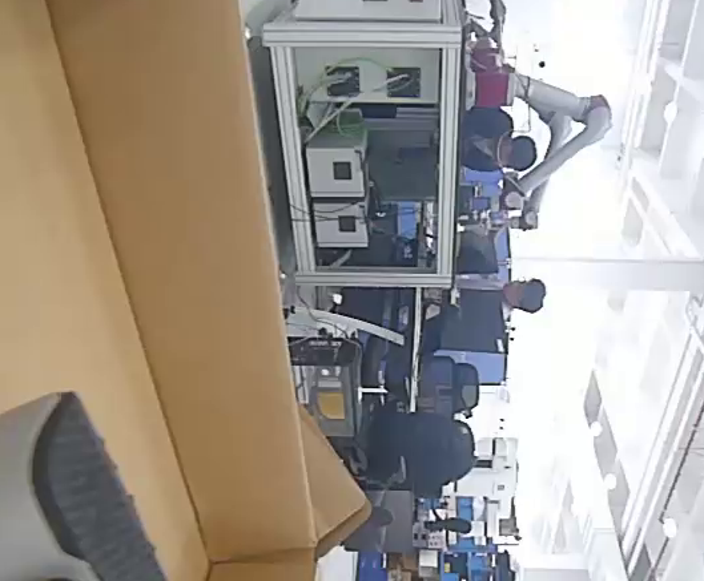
Operator: Calculate the distance from the spot at (676, 483) to the spot at (446, 301). (in m) Tell me briefly.
Robot: Measured point to point, the spot at (676, 483) and the spot at (446, 301) are 2.44 m apart.
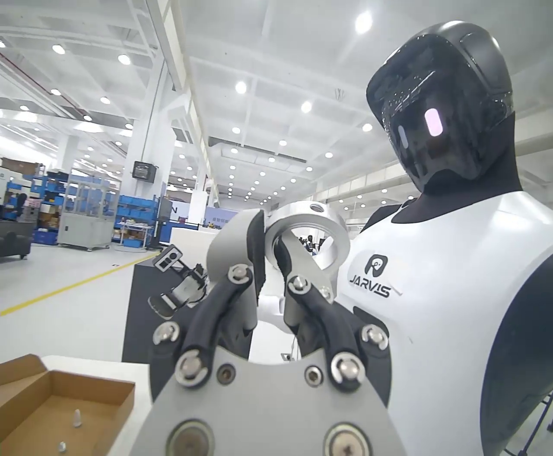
Operator: Calculate the distance from the spot at (99, 191) to the spot at (298, 18). (in m) Tell me briefly.
Robot: Measured point to point, the spot at (99, 191) and the spot at (298, 18) are 5.77 m apart.
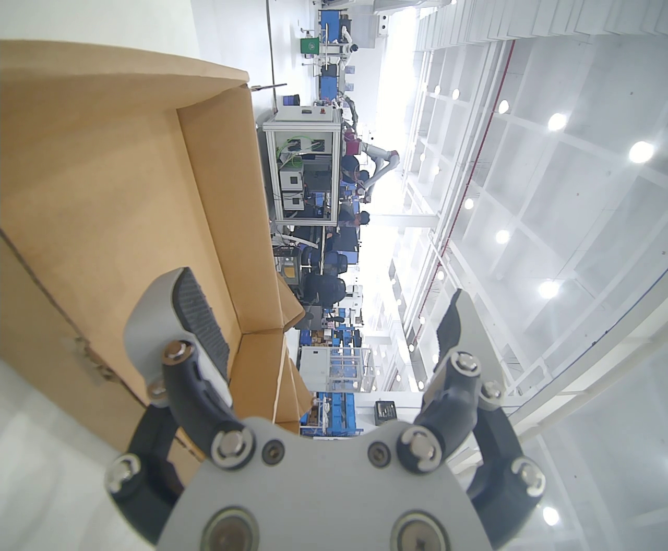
Operator: Calculate the distance from the spot at (546, 300) to the spot at (433, 106). (in m) Tell me briefly.
Robot: Measured point to point, the spot at (546, 300) and the spot at (433, 106) are 3.95 m apart.
